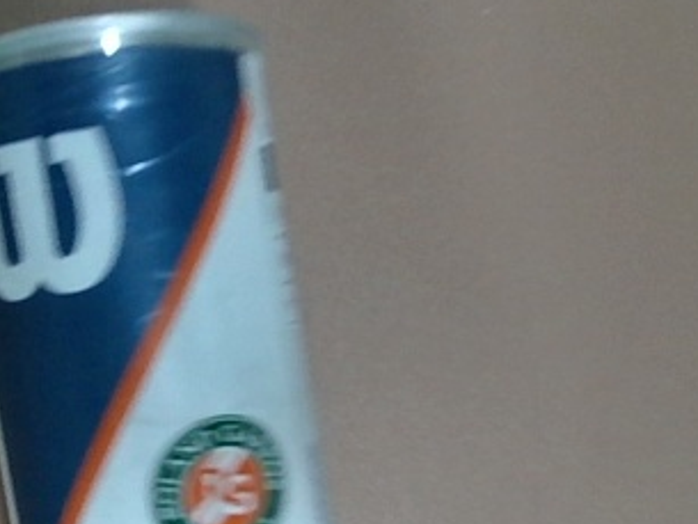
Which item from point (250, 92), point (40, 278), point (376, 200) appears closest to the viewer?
point (40, 278)

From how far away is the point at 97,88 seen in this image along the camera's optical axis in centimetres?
15.8

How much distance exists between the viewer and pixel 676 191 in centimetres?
27.8

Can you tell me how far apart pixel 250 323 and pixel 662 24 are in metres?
0.172

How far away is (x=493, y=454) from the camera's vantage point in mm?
267

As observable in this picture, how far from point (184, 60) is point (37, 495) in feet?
0.290

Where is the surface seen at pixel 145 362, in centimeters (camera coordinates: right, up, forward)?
(-3.8, -1.9, 16.2)

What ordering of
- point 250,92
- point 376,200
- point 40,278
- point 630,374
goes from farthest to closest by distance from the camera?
point 630,374
point 376,200
point 250,92
point 40,278

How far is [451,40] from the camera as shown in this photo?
258 millimetres

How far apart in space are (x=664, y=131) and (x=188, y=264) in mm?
171

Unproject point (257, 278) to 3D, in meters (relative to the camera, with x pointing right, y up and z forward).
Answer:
(-0.018, -0.003, 0.176)

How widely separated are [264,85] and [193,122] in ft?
0.265

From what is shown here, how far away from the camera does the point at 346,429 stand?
0.833ft

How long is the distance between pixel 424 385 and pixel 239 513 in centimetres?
10.3

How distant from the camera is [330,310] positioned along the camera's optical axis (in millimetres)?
250

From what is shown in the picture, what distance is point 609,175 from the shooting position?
0.893 ft

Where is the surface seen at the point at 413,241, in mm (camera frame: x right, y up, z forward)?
(18, 5, 256)

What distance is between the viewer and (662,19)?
10.85 inches

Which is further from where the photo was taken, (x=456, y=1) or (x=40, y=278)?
(x=456, y=1)

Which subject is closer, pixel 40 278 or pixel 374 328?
pixel 40 278

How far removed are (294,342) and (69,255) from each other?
51 millimetres

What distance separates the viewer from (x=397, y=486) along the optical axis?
258 mm

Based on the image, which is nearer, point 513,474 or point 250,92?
point 250,92
